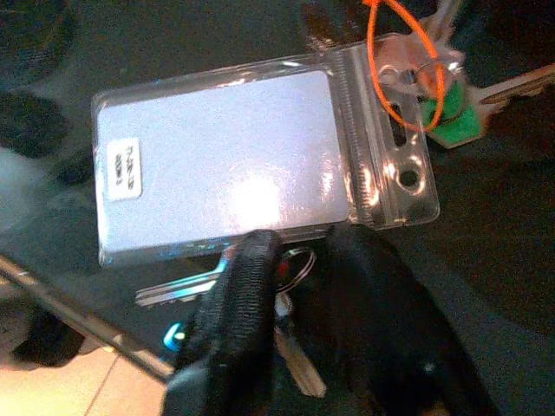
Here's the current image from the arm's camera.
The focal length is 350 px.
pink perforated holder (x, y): no pink perforated holder in this image
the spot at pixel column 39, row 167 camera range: 13.8 centimeters
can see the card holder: yep
